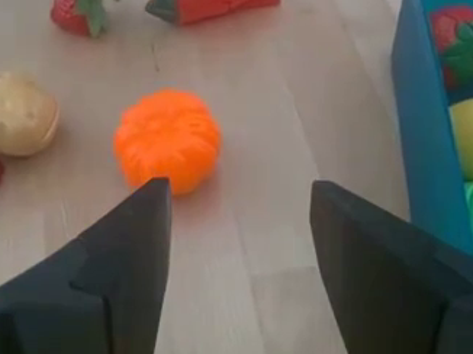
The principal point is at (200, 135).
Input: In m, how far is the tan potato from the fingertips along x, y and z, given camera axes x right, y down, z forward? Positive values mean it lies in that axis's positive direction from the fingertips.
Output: (-0.105, -0.027, 0.123)
